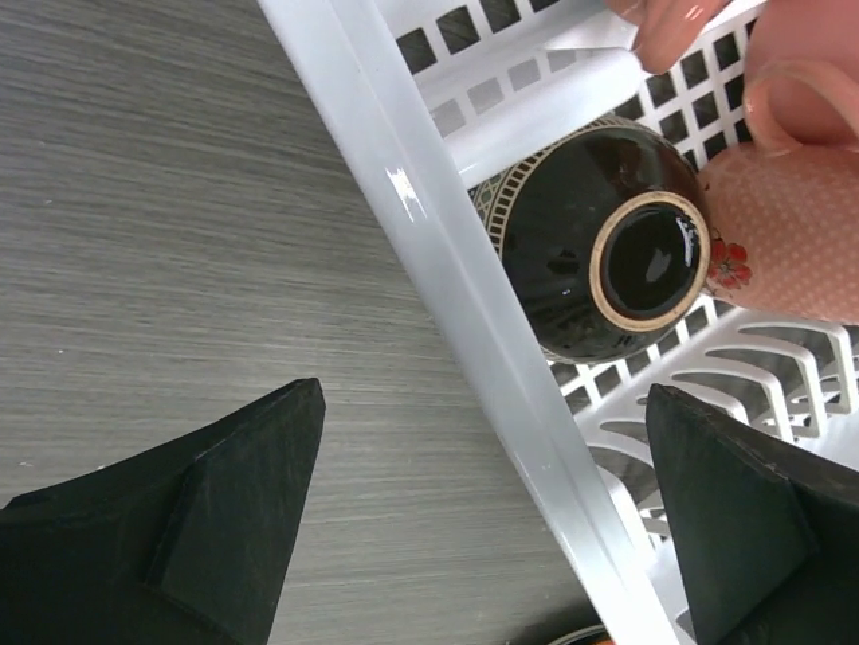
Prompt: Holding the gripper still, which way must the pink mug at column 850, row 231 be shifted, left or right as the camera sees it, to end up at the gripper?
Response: Left.

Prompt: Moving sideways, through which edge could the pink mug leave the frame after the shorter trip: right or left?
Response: Right.

